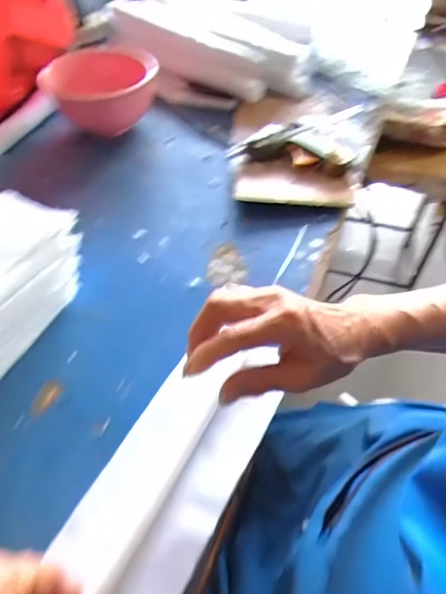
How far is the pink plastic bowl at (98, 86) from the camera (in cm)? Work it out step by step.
Opposite edges: (37, 84), (156, 84)
Actual span ≈ 16.9 cm
Span in the image = 156 − 37 = 119 px
Focal length ≈ 410 px
Depth = focal length × actual span ÷ span in the image = 410 × 16.9 ÷ 119 = 58.2 cm
